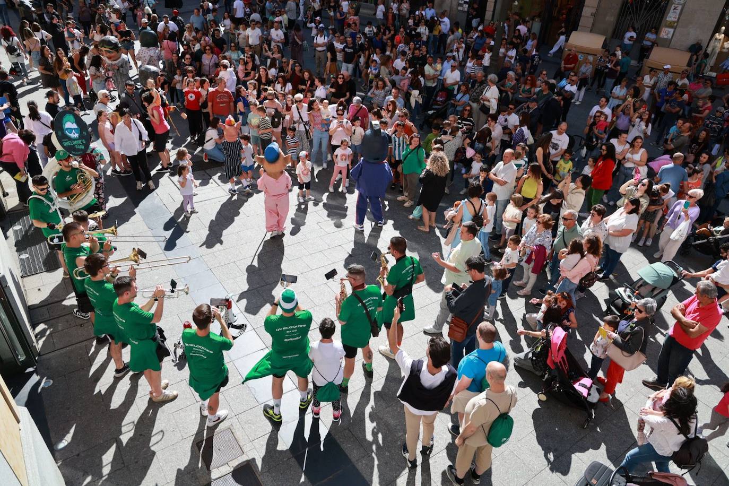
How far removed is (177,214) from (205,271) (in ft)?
6.53

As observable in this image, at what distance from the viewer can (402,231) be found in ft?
31.2

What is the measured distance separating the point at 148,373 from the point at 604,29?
2064 centimetres

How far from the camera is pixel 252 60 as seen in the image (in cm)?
1452

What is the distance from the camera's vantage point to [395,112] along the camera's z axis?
36.2 feet

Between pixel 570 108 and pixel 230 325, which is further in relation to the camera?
pixel 570 108

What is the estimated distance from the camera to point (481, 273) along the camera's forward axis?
566 centimetres

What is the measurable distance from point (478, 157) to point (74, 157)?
283 inches

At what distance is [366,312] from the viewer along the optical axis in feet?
18.1

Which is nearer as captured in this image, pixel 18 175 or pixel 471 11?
pixel 18 175

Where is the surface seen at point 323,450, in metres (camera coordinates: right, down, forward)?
(-0.43, 2.18, 5.42)

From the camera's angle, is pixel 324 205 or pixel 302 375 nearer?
pixel 302 375

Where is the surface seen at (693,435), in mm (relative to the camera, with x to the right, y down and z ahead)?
(2965, 1735, 4648)

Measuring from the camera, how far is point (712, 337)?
299 inches

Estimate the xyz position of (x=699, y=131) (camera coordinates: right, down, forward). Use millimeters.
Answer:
(8103, -2701, 12461)

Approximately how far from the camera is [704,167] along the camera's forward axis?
33.0ft

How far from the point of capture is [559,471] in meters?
5.41

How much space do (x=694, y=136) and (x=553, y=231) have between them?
575cm

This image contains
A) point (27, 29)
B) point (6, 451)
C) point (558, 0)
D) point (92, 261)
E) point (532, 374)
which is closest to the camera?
point (6, 451)

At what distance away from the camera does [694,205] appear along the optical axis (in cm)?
858

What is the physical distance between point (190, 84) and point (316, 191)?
158 inches

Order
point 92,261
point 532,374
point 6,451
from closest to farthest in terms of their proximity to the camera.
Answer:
point 6,451 → point 92,261 → point 532,374

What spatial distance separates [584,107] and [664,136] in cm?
259
